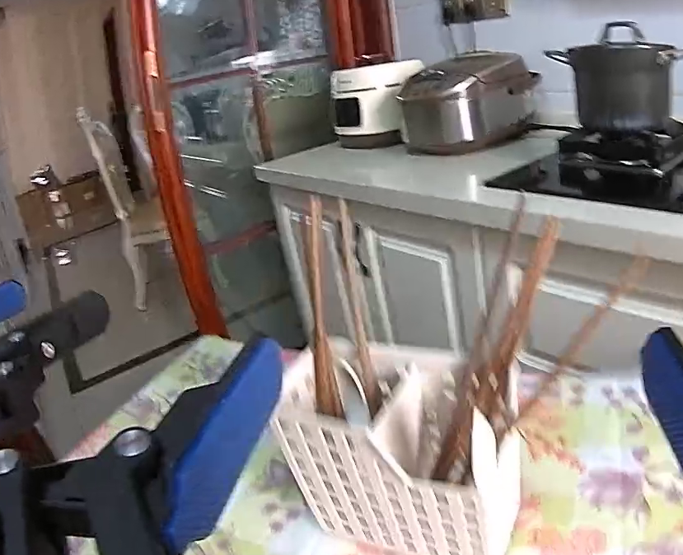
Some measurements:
> Out of point [226, 232] and point [584, 221], which one is the farther away?
point [226, 232]
> Give the depth of point [357, 222] relative to the camera. Use meters.
1.12
> Please tell me the depth of point [174, 11] as seen from the camera. Use meters.
1.29
